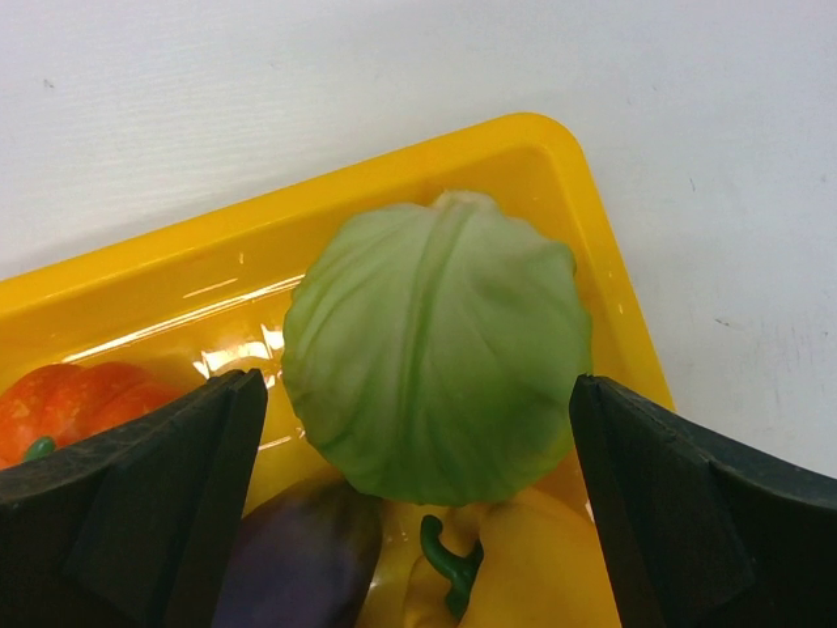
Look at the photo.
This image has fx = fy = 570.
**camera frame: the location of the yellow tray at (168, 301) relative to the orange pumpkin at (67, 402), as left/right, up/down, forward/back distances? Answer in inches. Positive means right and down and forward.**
[0.6, -1.2, 1.3]

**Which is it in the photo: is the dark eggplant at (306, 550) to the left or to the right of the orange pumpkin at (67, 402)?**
right

